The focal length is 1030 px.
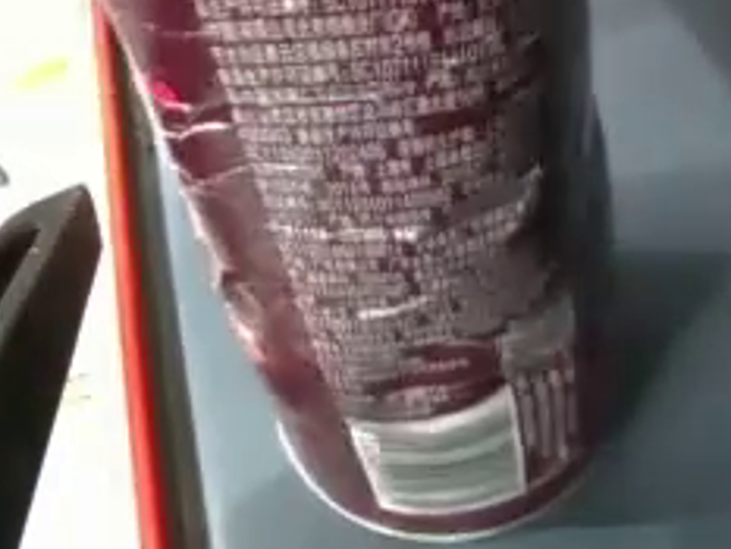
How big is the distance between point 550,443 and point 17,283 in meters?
0.091

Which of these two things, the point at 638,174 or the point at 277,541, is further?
the point at 638,174

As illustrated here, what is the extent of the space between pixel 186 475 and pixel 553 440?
82 millimetres

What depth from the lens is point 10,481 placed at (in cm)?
10.0

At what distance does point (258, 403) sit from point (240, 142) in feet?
0.369

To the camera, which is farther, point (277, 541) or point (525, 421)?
point (277, 541)

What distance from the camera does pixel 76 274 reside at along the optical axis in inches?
4.67

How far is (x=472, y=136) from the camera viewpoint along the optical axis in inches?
4.28

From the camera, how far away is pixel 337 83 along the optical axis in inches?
4.10

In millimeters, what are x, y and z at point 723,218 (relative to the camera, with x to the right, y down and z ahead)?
(80, -13, 226)

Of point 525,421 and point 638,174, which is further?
point 638,174

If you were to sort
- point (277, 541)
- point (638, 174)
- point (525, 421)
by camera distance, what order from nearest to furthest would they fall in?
1. point (525, 421)
2. point (277, 541)
3. point (638, 174)

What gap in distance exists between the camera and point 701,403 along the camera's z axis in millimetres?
202

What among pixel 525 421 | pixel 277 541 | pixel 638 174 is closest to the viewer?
pixel 525 421

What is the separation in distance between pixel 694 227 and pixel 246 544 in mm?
118

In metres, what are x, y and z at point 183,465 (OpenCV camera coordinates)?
(-0.037, 0.039, 0.211)

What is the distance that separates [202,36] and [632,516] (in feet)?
0.430

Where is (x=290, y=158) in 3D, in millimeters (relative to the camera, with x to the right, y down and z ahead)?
(-8, -13, 112)

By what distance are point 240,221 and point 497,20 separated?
40 millimetres

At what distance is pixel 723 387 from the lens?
0.203m

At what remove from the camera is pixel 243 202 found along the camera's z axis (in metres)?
0.120

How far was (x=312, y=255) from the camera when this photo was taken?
12.4 cm

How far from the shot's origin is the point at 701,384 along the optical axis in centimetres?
20.4
